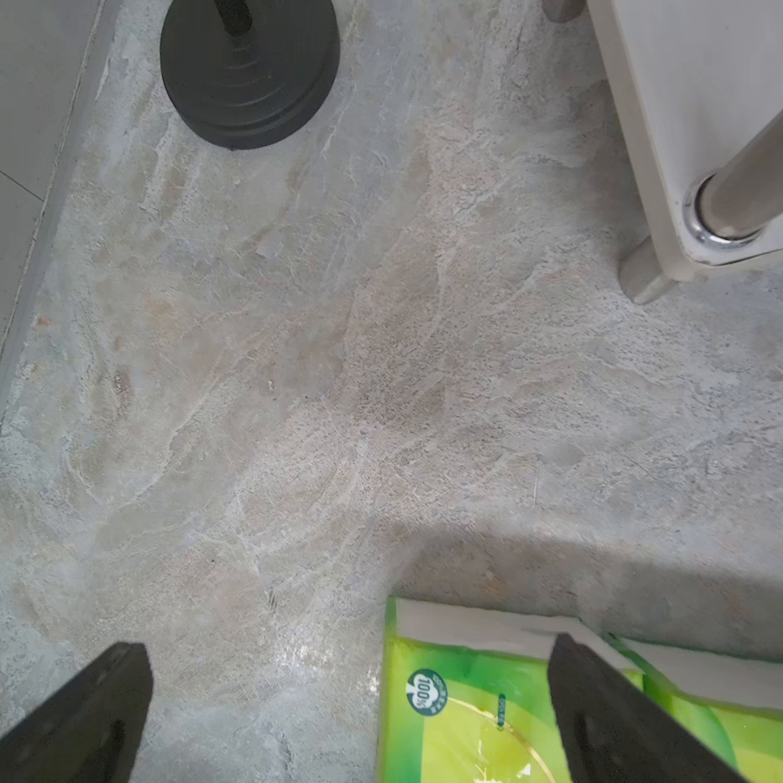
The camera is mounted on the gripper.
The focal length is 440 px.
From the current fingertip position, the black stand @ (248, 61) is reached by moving 6.0 centimeters to the left, 14.2 centimeters up and 25.0 centimeters forward.
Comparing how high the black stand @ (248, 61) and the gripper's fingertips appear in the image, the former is higher.
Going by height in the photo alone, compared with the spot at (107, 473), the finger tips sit lower.
